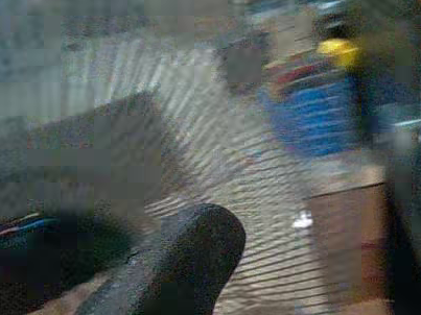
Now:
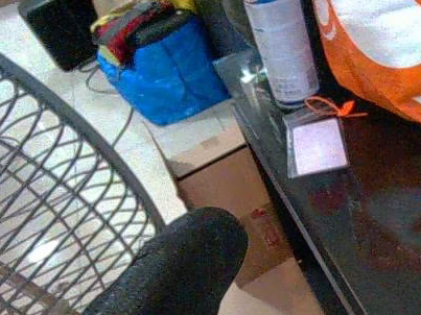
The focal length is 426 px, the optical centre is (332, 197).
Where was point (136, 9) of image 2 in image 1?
[302, 61]
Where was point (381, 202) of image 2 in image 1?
out of view
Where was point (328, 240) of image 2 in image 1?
out of view
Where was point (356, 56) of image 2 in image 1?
out of view
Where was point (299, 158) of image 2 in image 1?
out of view
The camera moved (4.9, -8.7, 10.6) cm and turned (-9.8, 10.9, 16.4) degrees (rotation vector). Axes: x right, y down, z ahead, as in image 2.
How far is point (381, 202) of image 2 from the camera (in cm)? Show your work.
Same point in image 1: out of view, so can't triangulate
Depth by eye ≈ 35.7 cm
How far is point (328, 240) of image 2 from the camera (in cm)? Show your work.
Same point in image 1: out of view, so can't triangulate
Depth by eye ≈ 34.4 cm
